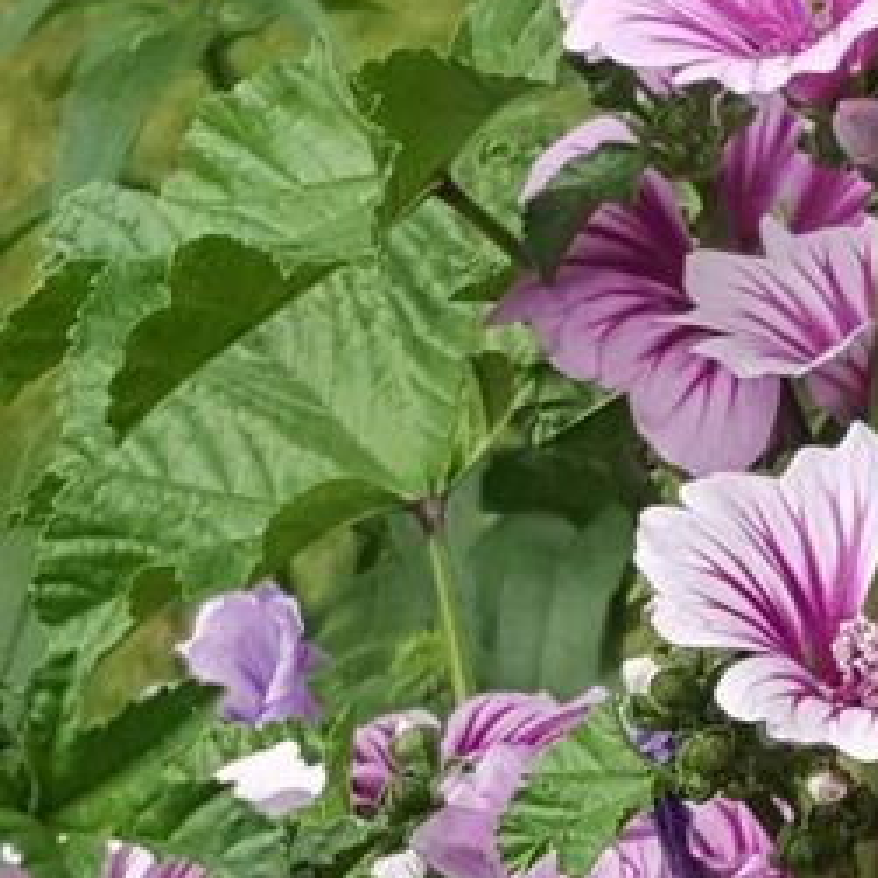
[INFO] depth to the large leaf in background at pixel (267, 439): 647 millimeters
